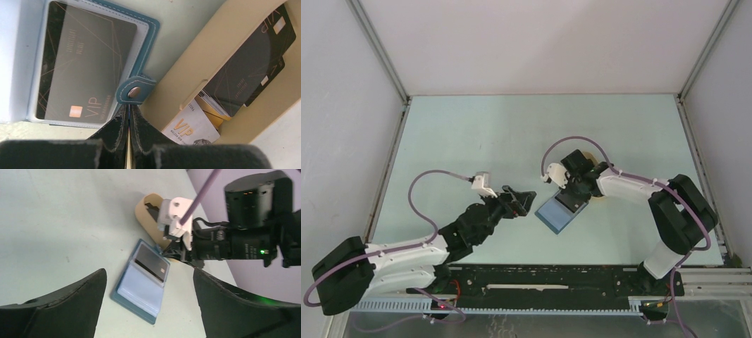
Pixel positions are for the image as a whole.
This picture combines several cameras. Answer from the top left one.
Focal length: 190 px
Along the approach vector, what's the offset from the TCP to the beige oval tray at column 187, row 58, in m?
0.019 meters
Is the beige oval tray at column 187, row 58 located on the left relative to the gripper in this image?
no
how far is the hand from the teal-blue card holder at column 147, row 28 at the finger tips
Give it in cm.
6.1 centimeters
